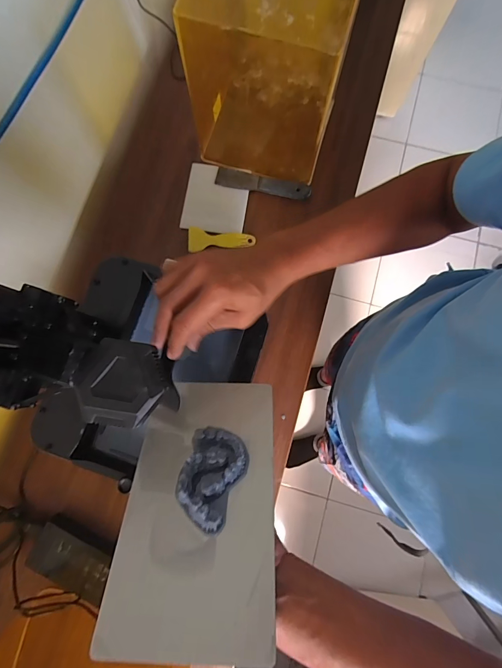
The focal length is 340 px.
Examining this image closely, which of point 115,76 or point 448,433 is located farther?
point 115,76

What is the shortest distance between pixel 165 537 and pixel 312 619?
144 mm

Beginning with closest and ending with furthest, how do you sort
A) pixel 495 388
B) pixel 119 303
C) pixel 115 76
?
1. pixel 495 388
2. pixel 119 303
3. pixel 115 76

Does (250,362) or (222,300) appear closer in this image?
(222,300)

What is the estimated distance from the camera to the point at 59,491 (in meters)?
0.589

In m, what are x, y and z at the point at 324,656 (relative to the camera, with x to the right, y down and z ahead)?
(0.060, 0.262, 0.307)

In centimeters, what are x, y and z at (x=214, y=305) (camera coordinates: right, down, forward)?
(-3.4, -2.9, 31.7)

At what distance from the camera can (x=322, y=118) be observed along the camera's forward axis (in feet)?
1.546

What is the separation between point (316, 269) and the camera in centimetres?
38.1

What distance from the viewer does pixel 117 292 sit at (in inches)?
20.05

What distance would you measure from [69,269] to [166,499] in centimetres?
49.4

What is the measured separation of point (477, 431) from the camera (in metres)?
0.249

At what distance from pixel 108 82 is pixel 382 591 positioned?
5.553 ft

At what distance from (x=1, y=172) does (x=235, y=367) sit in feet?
1.350

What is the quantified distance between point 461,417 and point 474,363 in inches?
1.63

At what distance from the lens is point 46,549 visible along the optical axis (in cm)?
55.1

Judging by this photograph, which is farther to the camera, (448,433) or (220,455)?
(220,455)

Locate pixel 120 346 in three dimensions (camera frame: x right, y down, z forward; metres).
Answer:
(-0.111, 0.008, 0.293)

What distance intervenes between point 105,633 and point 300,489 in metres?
1.207

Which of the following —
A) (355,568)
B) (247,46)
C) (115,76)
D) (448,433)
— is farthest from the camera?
(355,568)

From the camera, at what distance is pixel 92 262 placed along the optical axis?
0.670 metres

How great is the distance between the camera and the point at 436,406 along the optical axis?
289 mm

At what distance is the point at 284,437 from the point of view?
0.599m
